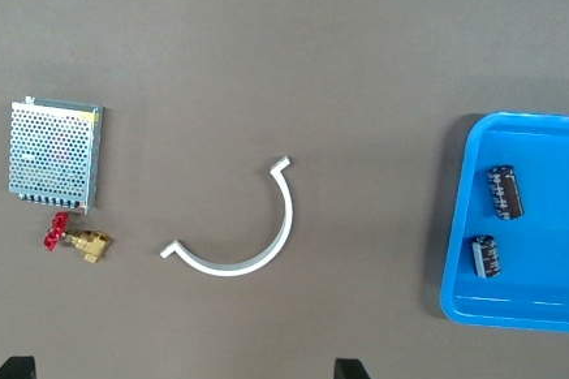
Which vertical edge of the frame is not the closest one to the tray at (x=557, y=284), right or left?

left

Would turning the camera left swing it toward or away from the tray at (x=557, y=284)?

away from

